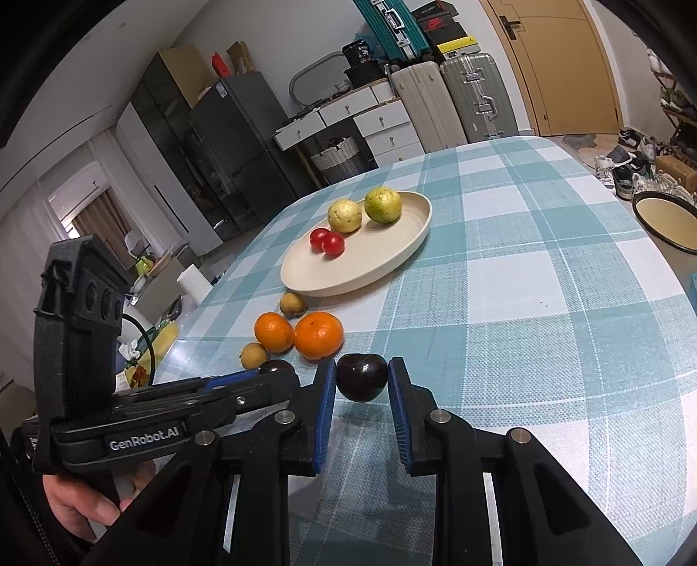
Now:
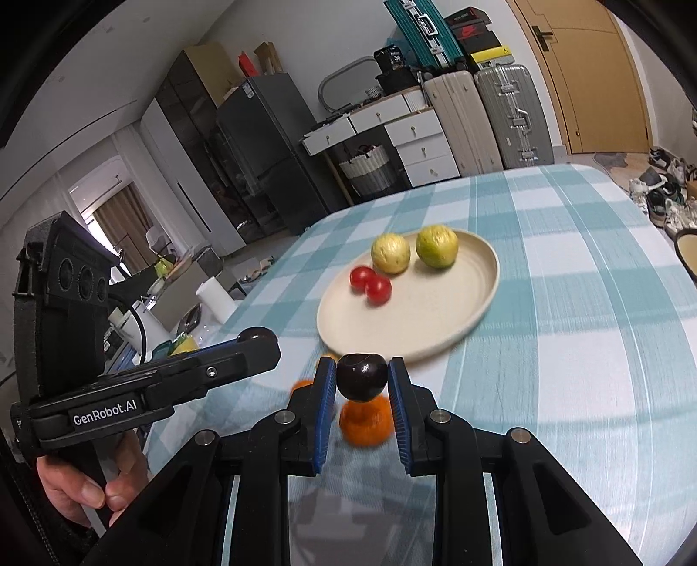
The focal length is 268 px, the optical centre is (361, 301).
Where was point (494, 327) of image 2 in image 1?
[429, 259]
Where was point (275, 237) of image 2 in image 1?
[251, 233]
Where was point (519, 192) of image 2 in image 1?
[466, 161]
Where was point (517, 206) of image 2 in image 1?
[462, 171]
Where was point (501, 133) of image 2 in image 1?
[467, 119]
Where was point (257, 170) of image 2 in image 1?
[231, 168]
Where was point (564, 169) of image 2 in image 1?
[513, 140]
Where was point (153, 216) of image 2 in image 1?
[131, 220]
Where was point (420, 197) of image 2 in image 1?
[378, 175]
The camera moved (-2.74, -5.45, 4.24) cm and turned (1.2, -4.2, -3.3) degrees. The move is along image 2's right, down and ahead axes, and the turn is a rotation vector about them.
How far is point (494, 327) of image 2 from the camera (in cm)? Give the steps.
In image 1: (429, 259)
Lens distortion: too large to triangulate
Depth by eye ~ 21.1 cm
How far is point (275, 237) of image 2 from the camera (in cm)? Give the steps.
In image 1: (251, 233)
Lens distortion: too large to triangulate
Depth by eye ~ 296.7 cm
